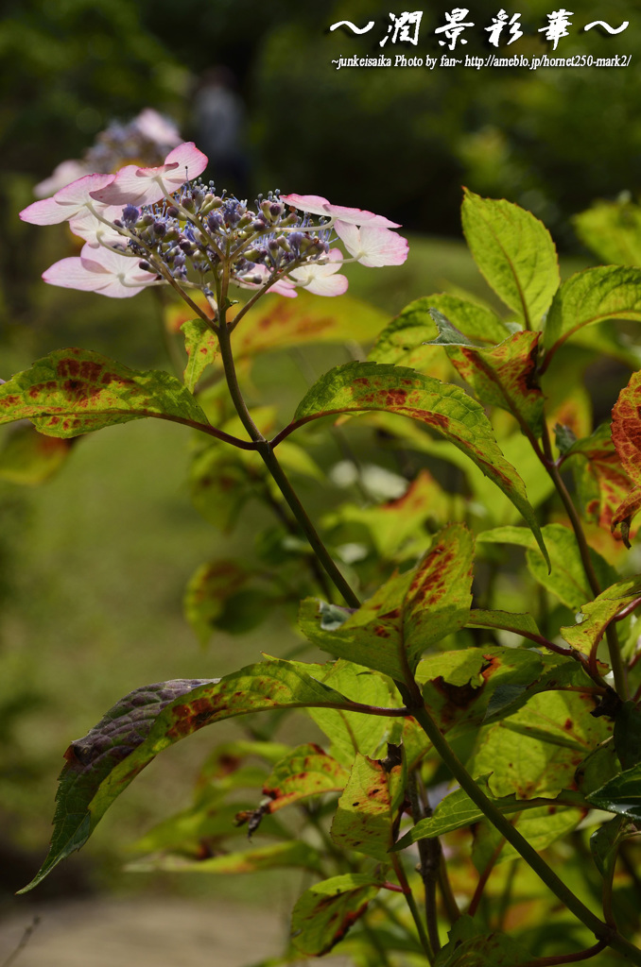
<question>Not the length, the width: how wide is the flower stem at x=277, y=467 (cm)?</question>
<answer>0.4 centimetres.</answer>
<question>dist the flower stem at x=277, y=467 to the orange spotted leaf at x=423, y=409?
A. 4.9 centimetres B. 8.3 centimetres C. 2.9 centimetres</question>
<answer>A. 4.9 centimetres</answer>
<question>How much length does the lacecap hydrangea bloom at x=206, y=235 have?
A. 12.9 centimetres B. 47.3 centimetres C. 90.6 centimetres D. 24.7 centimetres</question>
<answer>A. 12.9 centimetres</answer>
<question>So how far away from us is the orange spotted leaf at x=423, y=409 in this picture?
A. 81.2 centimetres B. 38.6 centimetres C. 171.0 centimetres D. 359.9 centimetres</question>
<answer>B. 38.6 centimetres</answer>
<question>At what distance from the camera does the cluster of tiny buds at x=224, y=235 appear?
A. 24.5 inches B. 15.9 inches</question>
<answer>B. 15.9 inches</answer>
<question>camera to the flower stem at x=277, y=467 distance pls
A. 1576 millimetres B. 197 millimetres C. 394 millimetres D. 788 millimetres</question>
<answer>C. 394 millimetres</answer>
